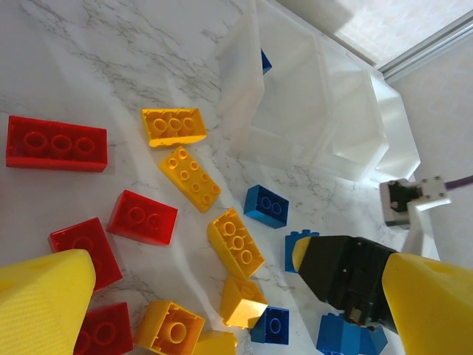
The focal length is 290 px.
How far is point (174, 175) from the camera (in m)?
0.275
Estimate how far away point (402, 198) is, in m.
0.241
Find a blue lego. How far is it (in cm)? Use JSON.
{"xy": [264, 206], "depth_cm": 32.2}
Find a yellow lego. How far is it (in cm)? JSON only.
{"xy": [179, 166], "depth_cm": 28.0}
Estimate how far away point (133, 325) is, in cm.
22.1
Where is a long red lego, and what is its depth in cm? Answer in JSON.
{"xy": [38, 143], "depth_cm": 20.5}
